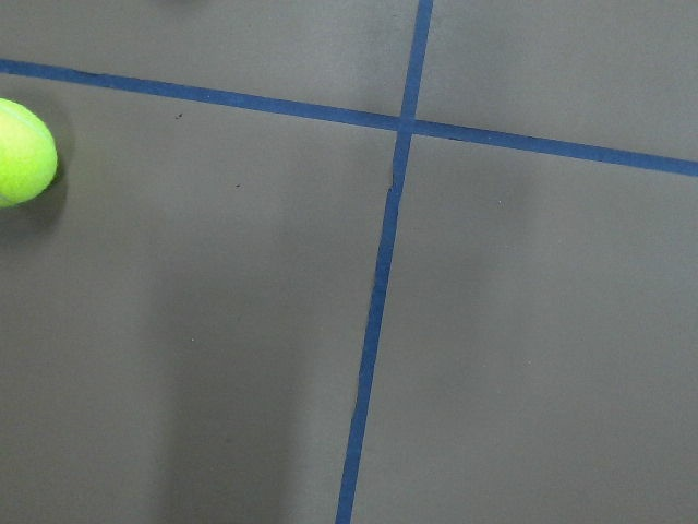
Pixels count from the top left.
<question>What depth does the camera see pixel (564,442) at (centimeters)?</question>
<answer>34.4 centimeters</answer>
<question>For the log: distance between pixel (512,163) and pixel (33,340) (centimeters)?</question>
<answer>35.7 centimeters</answer>
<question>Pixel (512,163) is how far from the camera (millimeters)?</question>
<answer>350 millimeters</answer>
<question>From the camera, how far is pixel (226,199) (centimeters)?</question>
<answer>35.4 centimeters</answer>
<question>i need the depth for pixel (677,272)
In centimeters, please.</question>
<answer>34.6 centimeters</answer>
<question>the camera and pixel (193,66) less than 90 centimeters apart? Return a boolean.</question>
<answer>true</answer>
